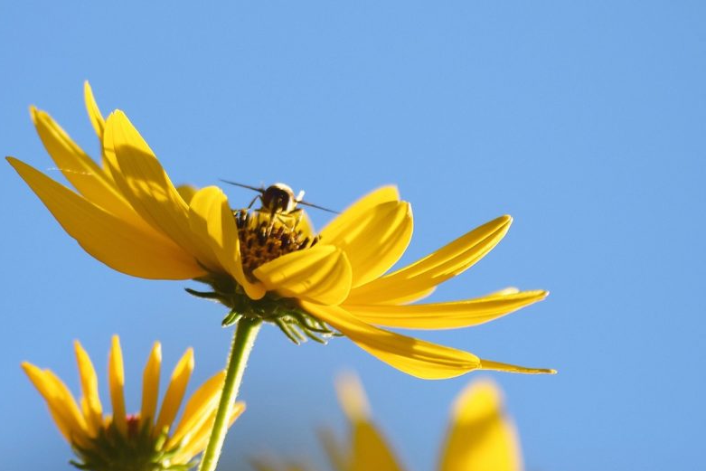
the yellow petal at pixel 447,312 distance from viewpoint (centimeters) ... 25.3
